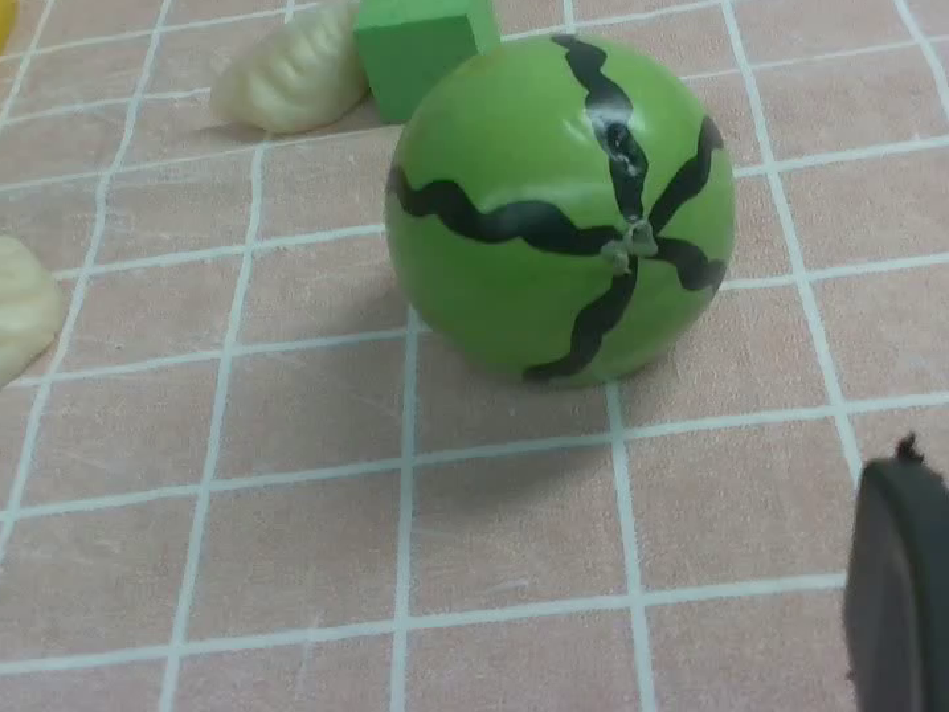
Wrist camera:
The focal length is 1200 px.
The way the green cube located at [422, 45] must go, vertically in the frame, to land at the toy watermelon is down.
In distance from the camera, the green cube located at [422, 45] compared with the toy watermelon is farther.
